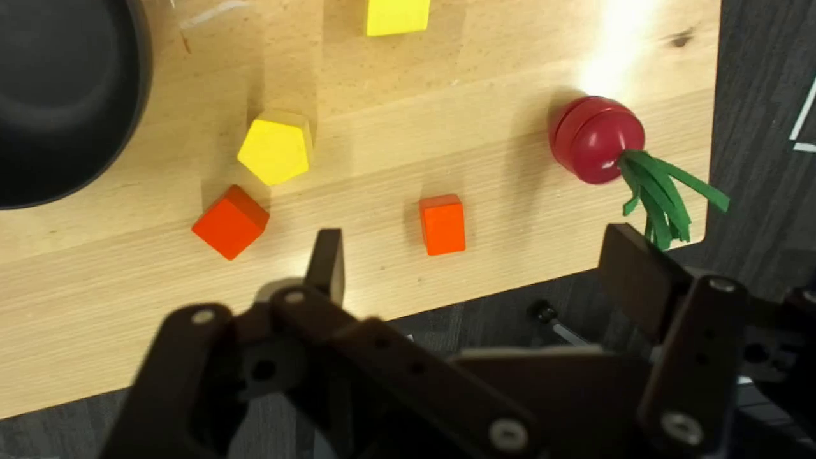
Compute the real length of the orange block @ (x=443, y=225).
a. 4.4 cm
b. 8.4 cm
a
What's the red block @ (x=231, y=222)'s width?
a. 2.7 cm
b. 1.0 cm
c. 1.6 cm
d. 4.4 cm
d
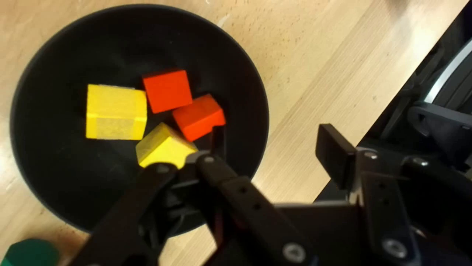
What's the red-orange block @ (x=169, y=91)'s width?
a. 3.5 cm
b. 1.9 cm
a
